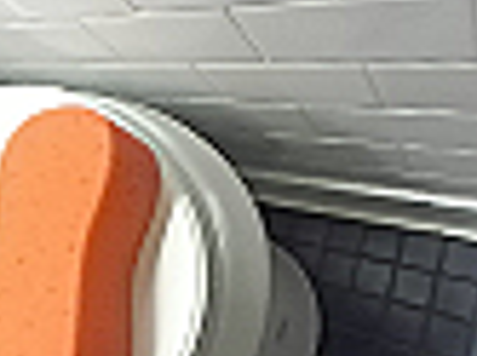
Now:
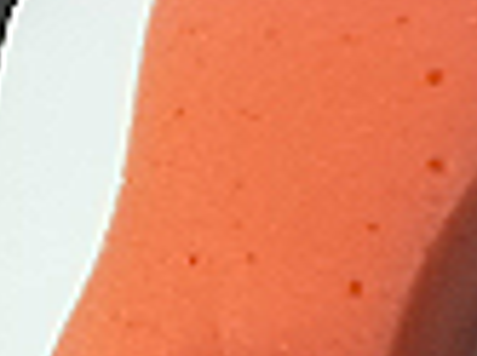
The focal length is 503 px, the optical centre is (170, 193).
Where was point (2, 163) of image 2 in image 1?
out of view
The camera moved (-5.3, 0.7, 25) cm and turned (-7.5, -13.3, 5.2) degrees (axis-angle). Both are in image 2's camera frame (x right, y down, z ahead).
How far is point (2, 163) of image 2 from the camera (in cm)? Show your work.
Match in image 1: out of view, so can't triangulate
Estimated depth ≈ 38.1 cm
